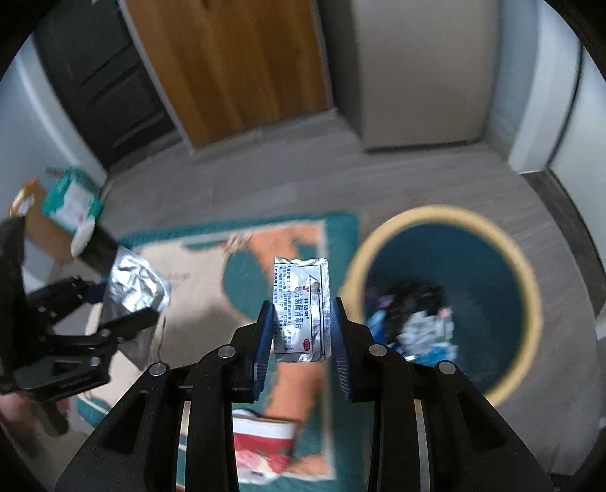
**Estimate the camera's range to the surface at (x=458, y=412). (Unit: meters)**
The surface at (x=458, y=412) lies at roughly 0.043 meters from the camera.

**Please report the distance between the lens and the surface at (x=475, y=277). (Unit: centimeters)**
The surface at (x=475, y=277) lies at roughly 29.6 centimeters from the camera.

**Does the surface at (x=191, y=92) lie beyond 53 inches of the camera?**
no

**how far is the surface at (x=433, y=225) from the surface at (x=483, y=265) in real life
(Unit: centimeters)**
The vector from the surface at (x=483, y=265) to the surface at (x=433, y=225) has a length of 10.7 centimeters.

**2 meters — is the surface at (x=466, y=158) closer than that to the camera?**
yes

